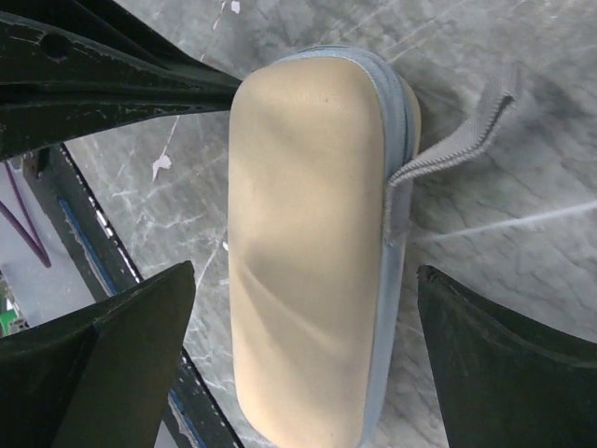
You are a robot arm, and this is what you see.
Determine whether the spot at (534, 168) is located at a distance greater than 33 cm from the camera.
No.
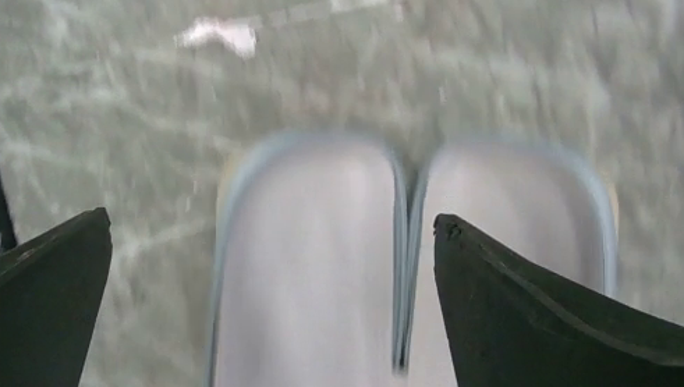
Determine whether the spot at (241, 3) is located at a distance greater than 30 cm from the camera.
No.
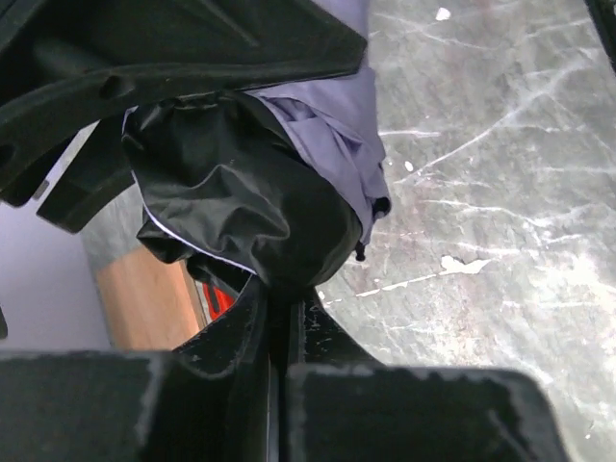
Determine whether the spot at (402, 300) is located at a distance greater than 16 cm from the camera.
Yes.
